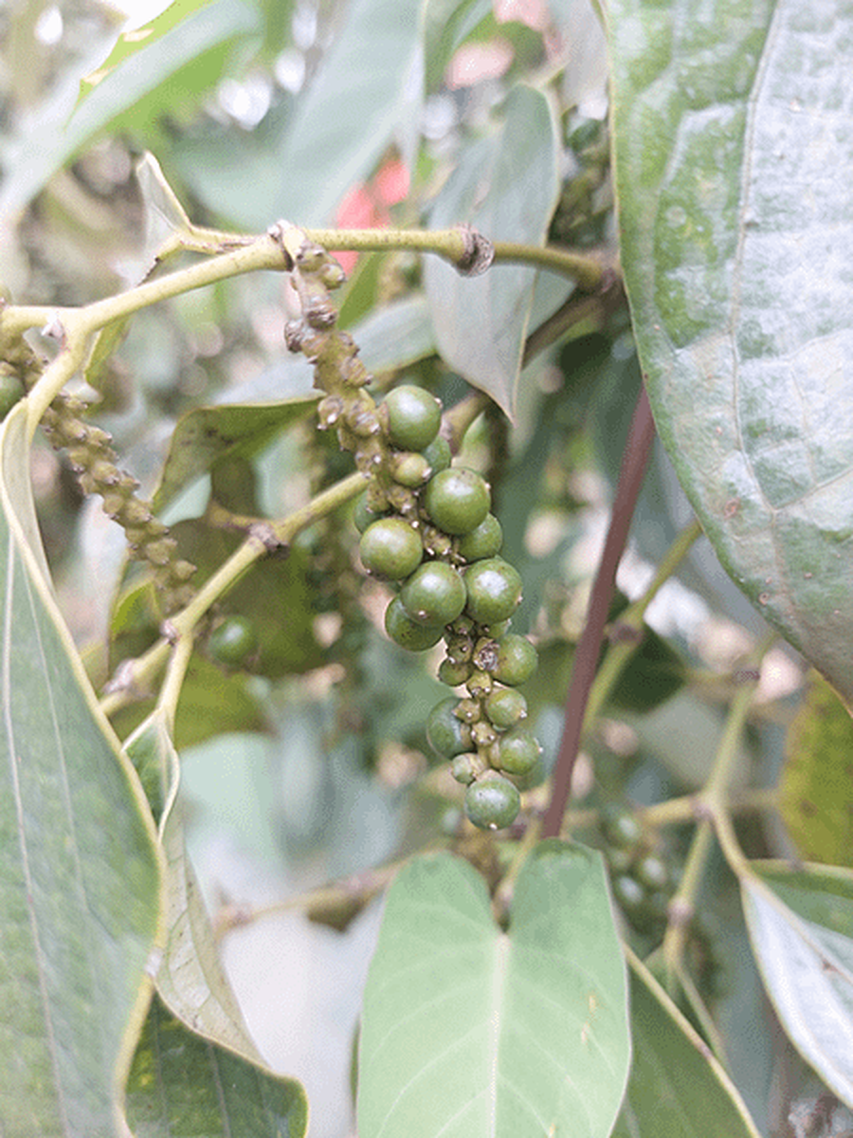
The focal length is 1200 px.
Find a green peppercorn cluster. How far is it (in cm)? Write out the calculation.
Location: (429, 554)
Edges: (304, 241), (514, 816)
Size in the image = √((514 − 304)² + (816 − 241)²) = 612 px
Physical size ≈ 4.9 cm
Distance from the camera = focal length × physical size / size in the image = 1200 × 4.9 / 612 = 9.6 cm
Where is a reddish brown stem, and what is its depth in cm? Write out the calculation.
Location: (599, 611)
Edges: (546, 835), (645, 391)
Size in the image = √((645 − 546)² + (835 − 391)²) = 455 px
Physical size ≈ 4.7 cm
Distance from the camera = focal length × physical size / size in the image = 1200 × 4.7 / 455 = 12.4 cm
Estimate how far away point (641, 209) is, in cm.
9.1
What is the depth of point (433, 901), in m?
0.117
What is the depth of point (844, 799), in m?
0.137
